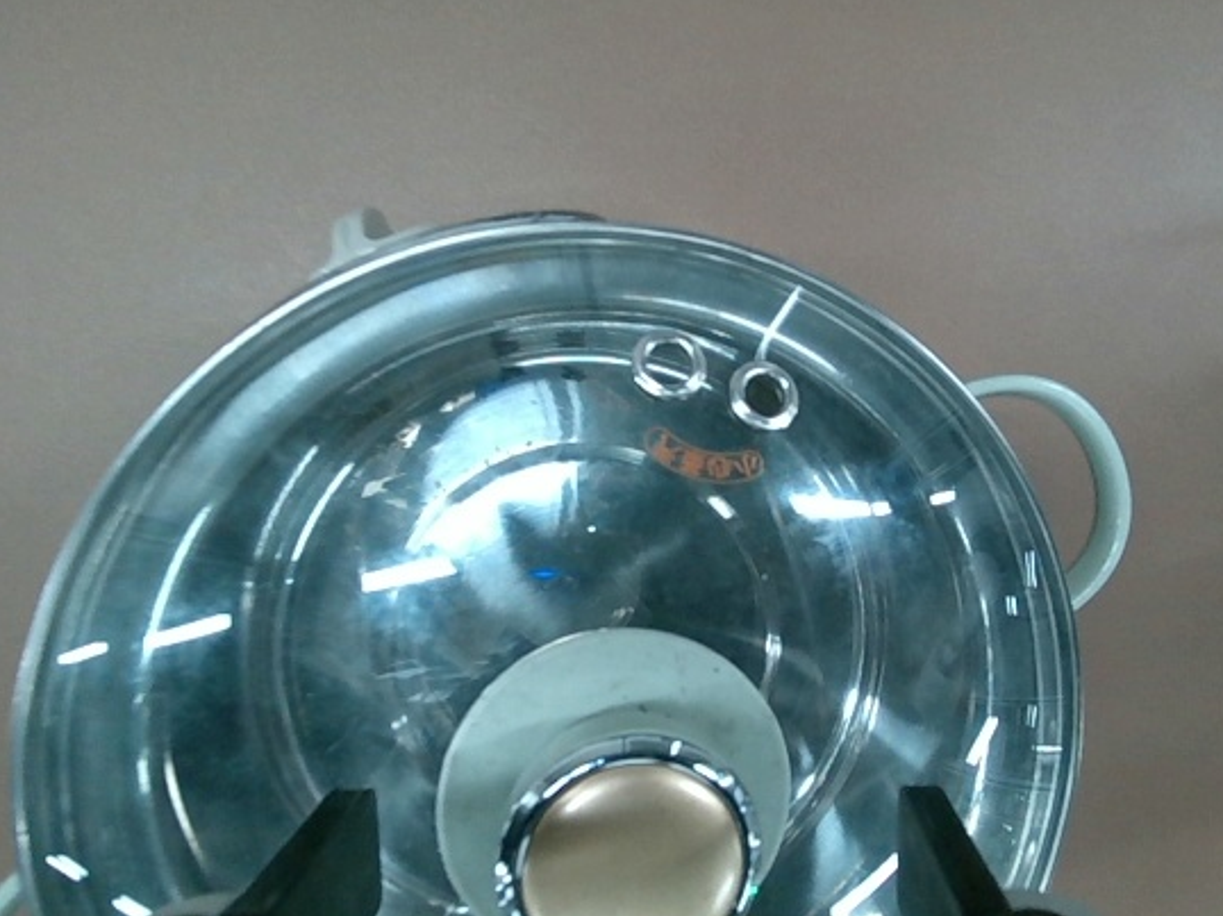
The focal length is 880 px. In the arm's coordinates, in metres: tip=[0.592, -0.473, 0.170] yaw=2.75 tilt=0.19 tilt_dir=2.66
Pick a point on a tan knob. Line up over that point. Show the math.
Tan knob: at (635, 862)
Spot straight below the gripper: (640, 806)
Error right in the picture ≈ -0.002 m
Error up in the picture ≈ -0.005 m
Picture right, in the arm's axes = (cos(yaw), sin(yaw)) = (cos(2.75), sin(2.75)) = (-0.924, 0.382)
Picture up, in the arm's axes = (-sin(yaw), cos(yaw)) = (-0.382, -0.924)
Move = error right * picture right + error up * picture up = -0.002 * (-0.924, 0.382) + (-0.005) * (-0.382, -0.924) = (0.004, 0.004) m
New position = tip + move = (0.592, -0.473) + (0.004, 0.004) = (0.596, -0.469) m
Distance to move = sqrt(0.004^2 + 0.004^2) = 0.006 m
Lined up already (within 0.02 m)? 0.006 < 0.02, so yes
